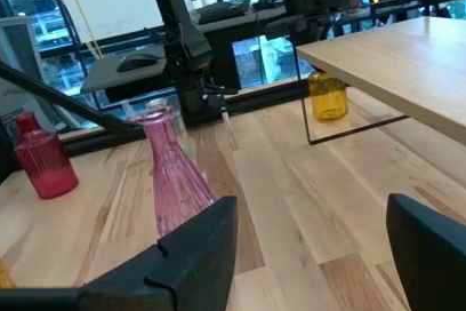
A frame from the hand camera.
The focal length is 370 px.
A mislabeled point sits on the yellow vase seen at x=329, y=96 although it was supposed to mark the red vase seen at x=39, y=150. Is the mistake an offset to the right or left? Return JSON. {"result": "right"}
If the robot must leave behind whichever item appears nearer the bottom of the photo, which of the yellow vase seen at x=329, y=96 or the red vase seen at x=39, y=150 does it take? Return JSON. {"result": "the yellow vase"}
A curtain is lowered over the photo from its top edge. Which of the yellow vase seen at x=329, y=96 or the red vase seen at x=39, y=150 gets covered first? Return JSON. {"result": "the yellow vase"}
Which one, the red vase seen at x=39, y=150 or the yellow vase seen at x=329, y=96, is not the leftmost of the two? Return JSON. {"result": "the yellow vase"}
